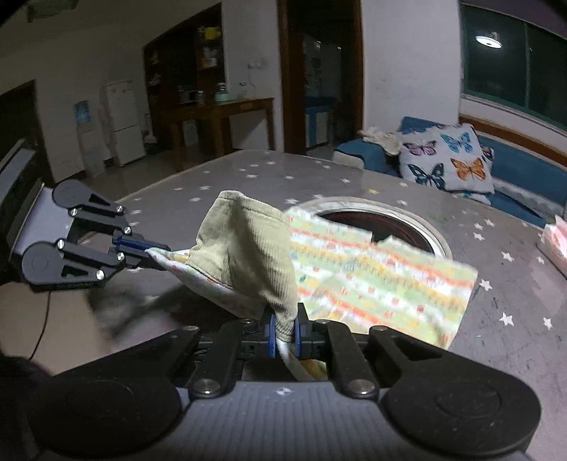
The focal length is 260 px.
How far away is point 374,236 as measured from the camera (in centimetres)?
41.7

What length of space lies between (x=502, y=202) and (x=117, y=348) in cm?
190.2

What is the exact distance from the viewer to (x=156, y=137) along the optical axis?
4165 mm

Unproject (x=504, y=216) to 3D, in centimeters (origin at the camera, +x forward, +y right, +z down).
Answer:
(46.5, 53.2, -7.1)

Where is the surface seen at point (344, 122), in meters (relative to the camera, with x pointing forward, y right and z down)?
(3.577, 0.913, -1.843)

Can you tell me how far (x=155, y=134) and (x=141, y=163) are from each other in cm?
85.2

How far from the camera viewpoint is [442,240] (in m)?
0.397

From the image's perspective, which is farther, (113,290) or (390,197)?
(390,197)

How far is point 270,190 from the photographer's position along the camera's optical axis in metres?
0.584

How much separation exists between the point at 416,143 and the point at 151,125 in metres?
4.484

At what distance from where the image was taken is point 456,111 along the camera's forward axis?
1457 mm

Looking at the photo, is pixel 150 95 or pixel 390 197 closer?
pixel 390 197

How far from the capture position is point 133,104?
11.120ft

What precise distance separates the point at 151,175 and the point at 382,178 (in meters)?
3.250

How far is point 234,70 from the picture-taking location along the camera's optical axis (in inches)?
98.03

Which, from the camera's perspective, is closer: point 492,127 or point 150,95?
point 492,127

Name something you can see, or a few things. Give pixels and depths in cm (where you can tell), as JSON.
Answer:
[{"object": "round recessed ring", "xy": [386, 219]}, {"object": "pink pack", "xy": [557, 238]}, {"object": "garment", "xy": [245, 249]}, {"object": "butterfly pillow", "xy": [447, 160], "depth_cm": 129.7}]

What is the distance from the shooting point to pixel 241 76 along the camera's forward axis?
248.2 centimetres
